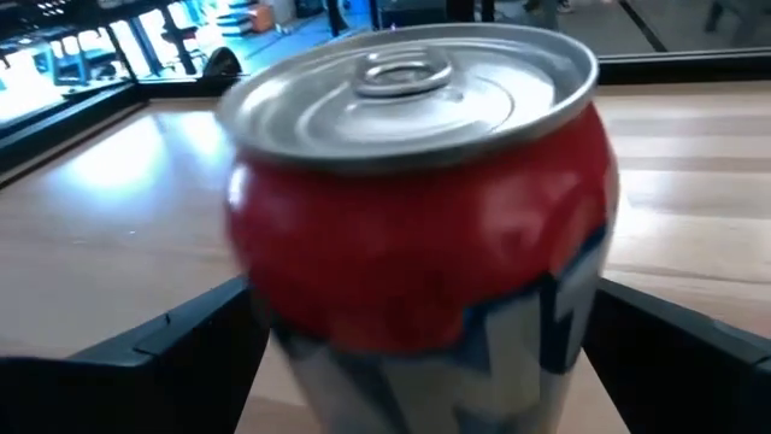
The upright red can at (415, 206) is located 5.8 centimeters from the end effector's fingertips.
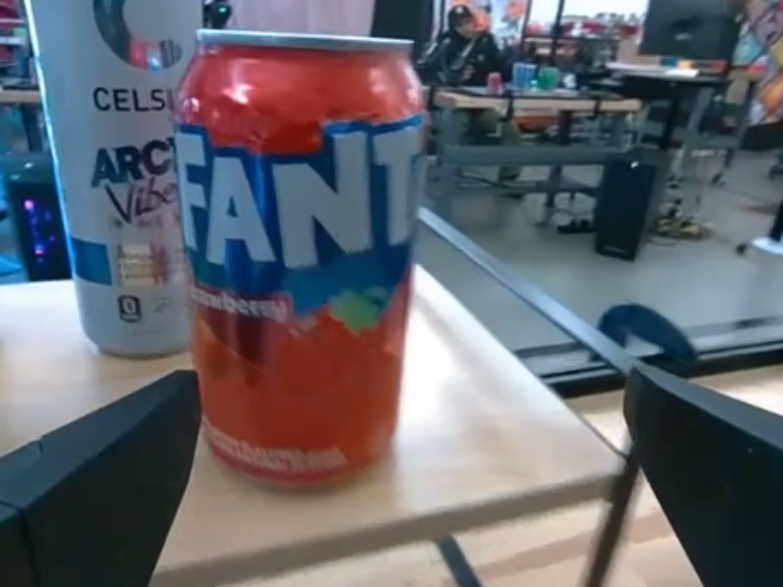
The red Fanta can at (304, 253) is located 4.2 centimeters from the end effector's fingertips.
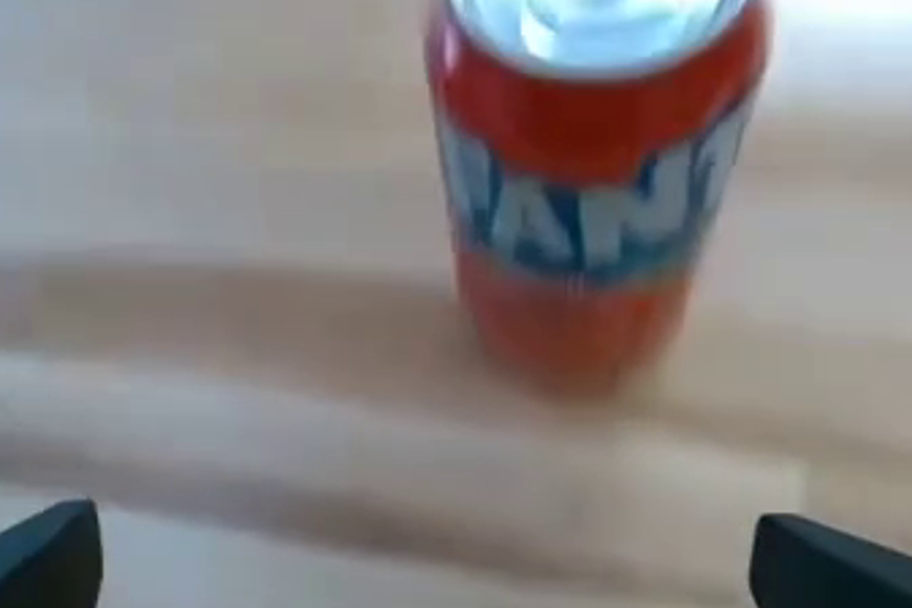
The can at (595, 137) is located 8.1 centimeters from the end effector's fingertips.
